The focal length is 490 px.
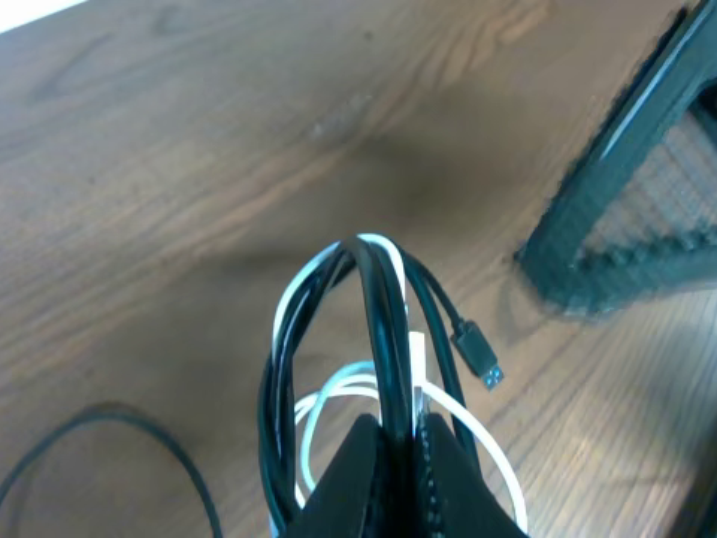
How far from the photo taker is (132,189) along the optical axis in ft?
1.37

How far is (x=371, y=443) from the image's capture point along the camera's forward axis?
0.260ft

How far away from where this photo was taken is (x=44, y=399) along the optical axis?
33.1cm

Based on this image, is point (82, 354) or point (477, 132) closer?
point (82, 354)

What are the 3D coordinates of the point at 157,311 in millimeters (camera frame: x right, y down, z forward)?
(-145, 31, 365)

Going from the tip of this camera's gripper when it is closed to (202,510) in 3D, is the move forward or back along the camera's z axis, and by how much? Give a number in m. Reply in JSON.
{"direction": "forward", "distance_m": 0.207}

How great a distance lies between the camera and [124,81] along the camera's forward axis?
1.576 ft

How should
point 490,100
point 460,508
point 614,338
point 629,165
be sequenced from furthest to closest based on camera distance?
point 490,100 → point 614,338 → point 629,165 → point 460,508

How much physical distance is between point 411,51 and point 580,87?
0.19 meters

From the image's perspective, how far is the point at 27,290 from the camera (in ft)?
1.21

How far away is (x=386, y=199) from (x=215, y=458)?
0.24 m

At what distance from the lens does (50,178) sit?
41.9cm

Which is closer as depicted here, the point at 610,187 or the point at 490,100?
the point at 610,187

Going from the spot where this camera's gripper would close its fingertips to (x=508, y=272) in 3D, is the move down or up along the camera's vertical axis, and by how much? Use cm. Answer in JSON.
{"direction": "up", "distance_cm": 3.1}

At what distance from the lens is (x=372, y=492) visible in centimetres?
6.8

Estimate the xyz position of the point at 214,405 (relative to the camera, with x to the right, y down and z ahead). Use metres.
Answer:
(-0.096, 0.092, 0.333)

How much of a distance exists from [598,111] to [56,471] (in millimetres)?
563

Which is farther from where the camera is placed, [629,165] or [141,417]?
[141,417]

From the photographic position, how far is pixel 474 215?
0.42 meters

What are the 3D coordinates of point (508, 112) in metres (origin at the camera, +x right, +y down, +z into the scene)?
(0.156, -0.161, 0.490)

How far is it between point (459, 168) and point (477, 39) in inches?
7.92

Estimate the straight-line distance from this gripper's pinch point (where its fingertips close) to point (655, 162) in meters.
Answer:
0.08

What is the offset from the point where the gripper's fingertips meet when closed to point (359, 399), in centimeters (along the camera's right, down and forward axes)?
(-0.6, 5.7, 24.4)

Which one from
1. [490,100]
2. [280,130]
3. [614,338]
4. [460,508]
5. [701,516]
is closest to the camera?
[460,508]

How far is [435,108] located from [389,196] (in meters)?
0.13

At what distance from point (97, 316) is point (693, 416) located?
44.3 centimetres

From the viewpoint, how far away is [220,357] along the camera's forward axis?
1.147 feet
